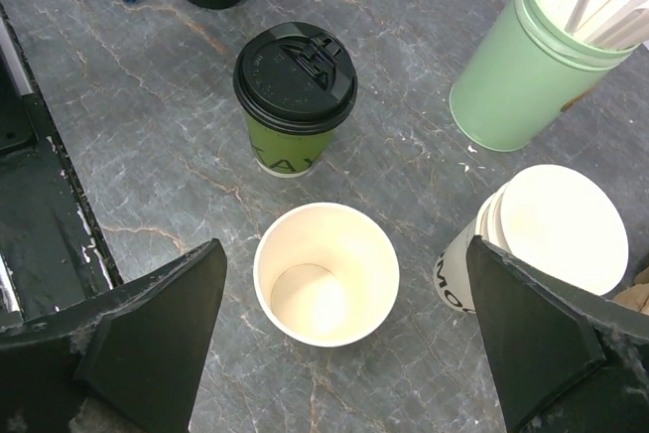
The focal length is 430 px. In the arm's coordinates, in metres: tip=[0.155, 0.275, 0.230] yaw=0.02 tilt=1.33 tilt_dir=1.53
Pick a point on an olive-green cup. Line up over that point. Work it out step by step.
Olive-green cup: at (295, 74)
Spot straight below the gripper: (292, 333)
Gap right in the picture ≈ -0.017 m
Gap up in the picture ≈ 0.161 m
Picture right, in the arm's axes = (cos(yaw), sin(yaw)) = (cos(0.02), sin(0.02)) = (1.000, 0.020)
Picture up, in the arm's axes = (-sin(yaw), cos(yaw)) = (-0.020, 1.000)
Move = gap right × picture right + gap up × picture up = -0.017 × (1.000, 0.020) + 0.161 × (-0.020, 1.000) = (-0.020, 0.161) m
New position = tip + move = (0.155, 0.275) + (-0.020, 0.161) = (0.135, 0.436) m
Distance to move = √((-0.020)² + 0.161²) = 0.162 m
Lined up before moving (within 0.02 m)? 0.162 ≥ 0.02, so no
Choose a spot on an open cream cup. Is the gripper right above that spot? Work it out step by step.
Open cream cup: at (326, 274)
Spot straight below the gripper: (292, 333)
Gap right in the picture ≈ 0.027 m
Gap up in the picture ≈ 0.049 m
Picture right, in the arm's axes = (cos(yaw), sin(yaw)) = (cos(0.02), sin(0.02)) = (1.000, 0.020)
Picture up, in the arm's axes = (-sin(yaw), cos(yaw)) = (-0.020, 1.000)
Move = gap right × picture right + gap up × picture up = 0.027 × (1.000, 0.020) + 0.049 × (-0.020, 1.000) = (0.026, 0.050) m
New position = tip + move = (0.155, 0.275) + (0.026, 0.050) = (0.181, 0.325) m
Distance to move = √(0.026² + 0.050²) = 0.056 m
Lined up (within 0.02 m)? 0.056 ≥ 0.02, so no
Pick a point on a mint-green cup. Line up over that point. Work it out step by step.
Mint-green cup: at (518, 91)
Spot straight below the gripper: (292, 333)
Gap right in the picture ≈ 0.185 m
Gap up in the picture ≈ 0.203 m
Picture right, in the arm's axes = (cos(yaw), sin(yaw)) = (cos(0.02), sin(0.02)) = (1.000, 0.020)
Picture up, in the arm's axes = (-sin(yaw), cos(yaw)) = (-0.020, 1.000)
Move = gap right × picture right + gap up × picture up = 0.185 × (1.000, 0.020) + 0.203 × (-0.020, 1.000) = (0.181, 0.207) m
New position = tip + move = (0.155, 0.275) + (0.181, 0.207) = (0.336, 0.482) m
Distance to move = √(0.181² + 0.207²) = 0.275 m
Lined up before moving (within 0.02 m)? 0.275 ≥ 0.02, so no
